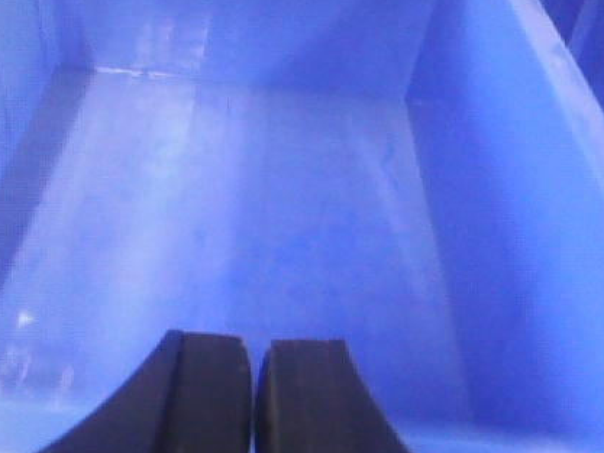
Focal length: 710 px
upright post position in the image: not in this picture
